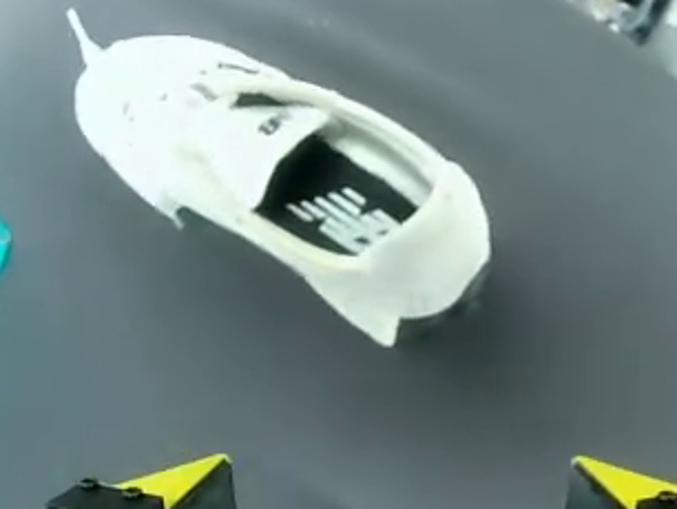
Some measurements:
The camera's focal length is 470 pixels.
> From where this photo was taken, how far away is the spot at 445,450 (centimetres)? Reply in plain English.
Its depth is about 24.1 centimetres.
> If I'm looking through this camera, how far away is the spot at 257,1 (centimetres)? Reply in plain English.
Estimated at 31.7 centimetres.
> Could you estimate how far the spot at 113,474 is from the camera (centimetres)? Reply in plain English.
Its depth is about 27.7 centimetres.
